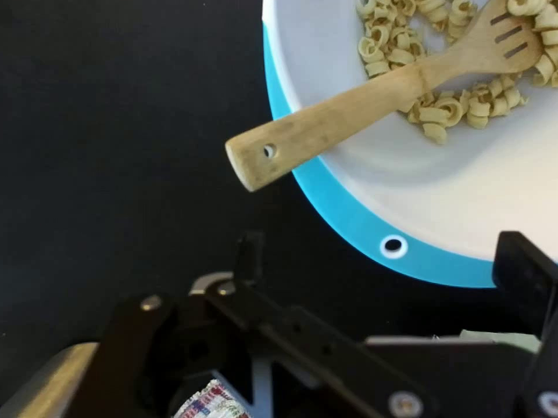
### Where along the depth axis is the spot at (193, 384), counting from the camera? A rough figure will do.
45cm.

### Now determine: the spot at (344, 321) or the wooden spatula at (388, 93), which is farther from the camera?
The spot at (344, 321).

### Let me check the distance from the wooden spatula at (388, 93) to the spot at (182, 37). A rough figure will do.
21cm.

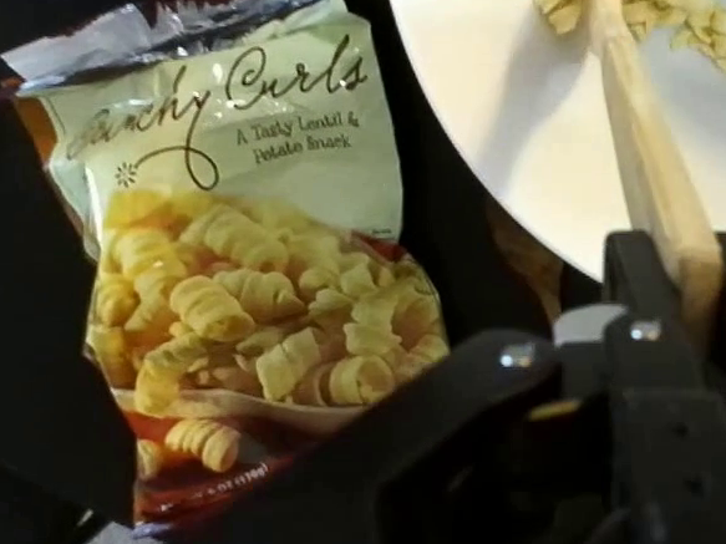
### Where along the depth axis is the spot at (675, 350), counting from the camera? A rough figure will do.
12cm.

### Now determine: the spot at (25, 376) or the spot at (334, 229), which is farther from the camera?
The spot at (25, 376).

### Let me check the distance from the spot at (125, 28) to the spot at (334, 229). A rough figure will do.
16cm.

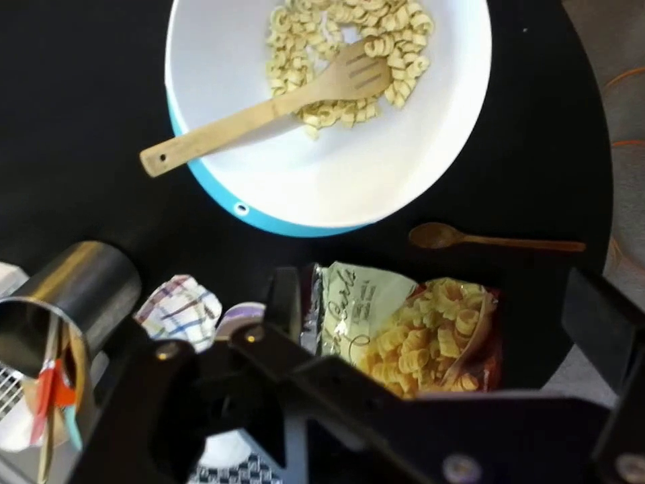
### Where along the depth axis is the pasta bag at (422, 337), counting from the camera? A rough figure will do.
68cm.

### Now determine: the brown wooden spoon at (502, 242) or the slotted wooden spatula at (240, 128), which is farther from the camera?
The brown wooden spoon.

### Let me check the distance from the slotted wooden spatula at (240, 128) to the large white bowl at (354, 177). A rough figure will do.
13cm.

